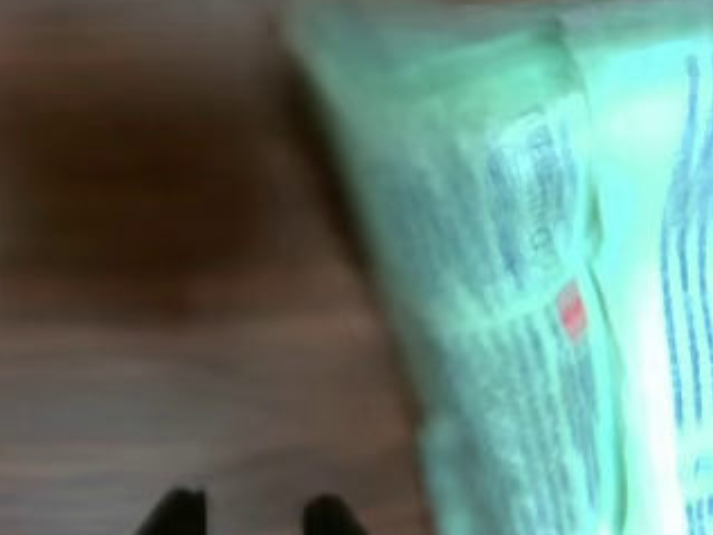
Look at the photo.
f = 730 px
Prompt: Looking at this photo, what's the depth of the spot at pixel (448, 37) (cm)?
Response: Roughly 11.2 cm from the viewpoint.

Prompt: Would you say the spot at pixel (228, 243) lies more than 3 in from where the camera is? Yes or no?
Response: Yes

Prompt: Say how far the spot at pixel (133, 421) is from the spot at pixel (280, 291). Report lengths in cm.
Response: Close to 3.1 cm.

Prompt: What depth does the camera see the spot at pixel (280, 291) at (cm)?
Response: I'd say 11.5 cm.

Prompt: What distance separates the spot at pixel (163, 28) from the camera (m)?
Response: Approximately 0.100 m.

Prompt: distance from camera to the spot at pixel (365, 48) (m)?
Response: About 0.109 m.

